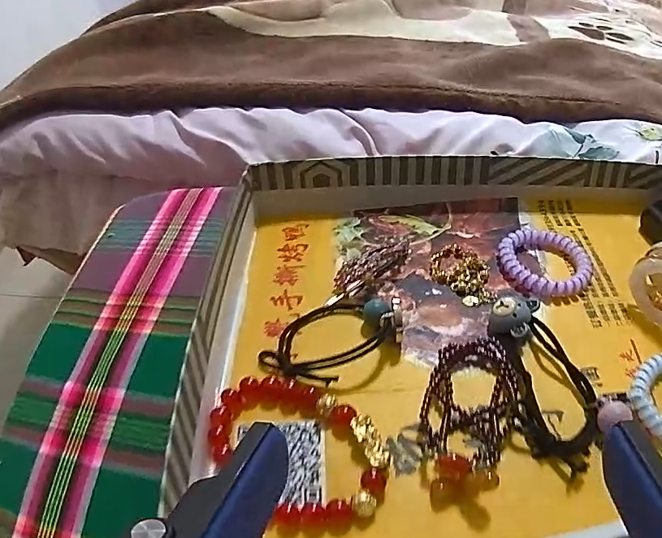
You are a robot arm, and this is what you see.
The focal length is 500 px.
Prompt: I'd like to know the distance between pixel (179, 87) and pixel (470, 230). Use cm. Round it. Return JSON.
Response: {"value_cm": 42}

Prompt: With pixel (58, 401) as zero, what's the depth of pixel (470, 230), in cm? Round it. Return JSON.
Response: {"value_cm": 6}

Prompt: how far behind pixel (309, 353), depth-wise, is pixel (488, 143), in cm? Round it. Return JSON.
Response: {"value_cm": 25}

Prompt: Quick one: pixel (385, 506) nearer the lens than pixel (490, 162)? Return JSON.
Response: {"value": true}

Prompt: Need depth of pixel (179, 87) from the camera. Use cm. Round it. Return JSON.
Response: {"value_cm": 55}

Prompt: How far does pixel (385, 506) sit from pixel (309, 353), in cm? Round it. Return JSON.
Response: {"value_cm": 8}

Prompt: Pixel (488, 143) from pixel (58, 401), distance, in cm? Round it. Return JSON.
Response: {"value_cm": 44}

